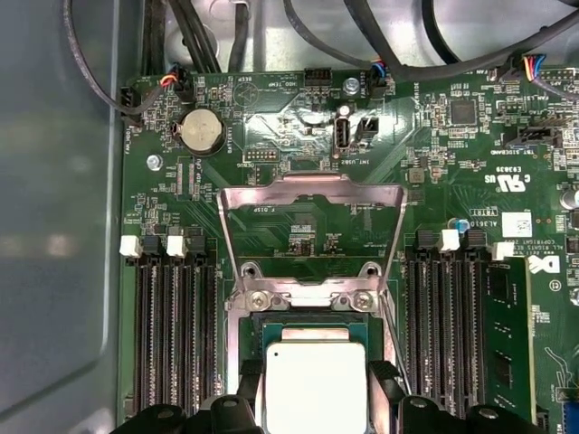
- How about the small white sticker at 517,223, does it exceed 3 cm across?
= no
- Tell me how far into the scene the small white sticker at 517,223 sits, measured from the camera. Report lengths in centimetres. No need to be exact. Number only.
= 16
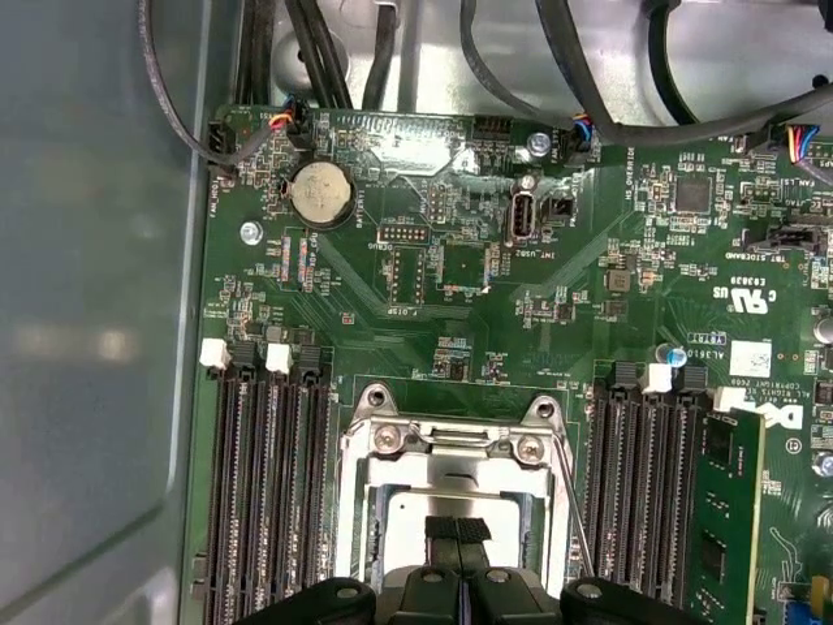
- Tell me how far into the scene the chip at 693,189 sits, measured from the camera. Report lengths in centimetres. No need to be exact. Number only.
= 17
